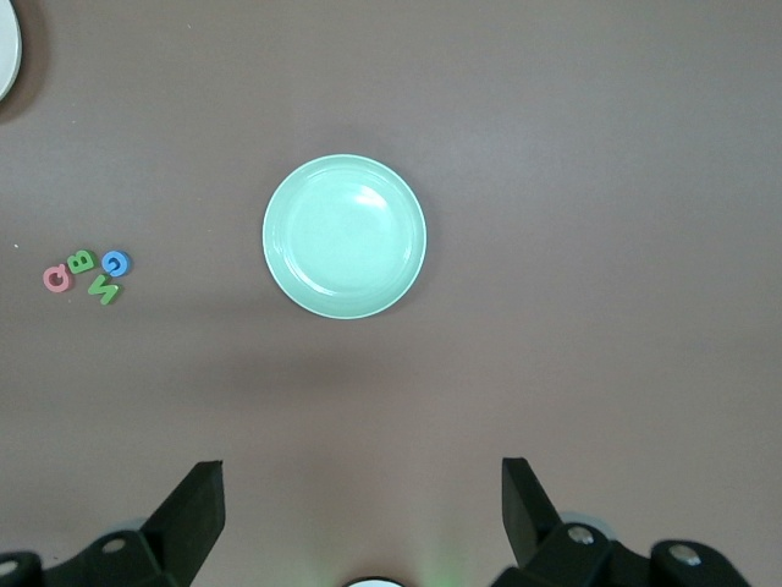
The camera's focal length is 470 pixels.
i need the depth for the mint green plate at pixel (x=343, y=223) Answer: About 23.4 inches.
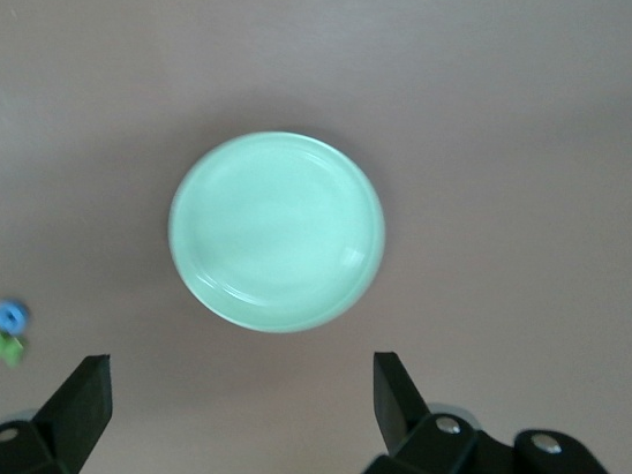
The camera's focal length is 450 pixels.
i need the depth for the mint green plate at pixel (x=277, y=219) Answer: About 17.5 inches.
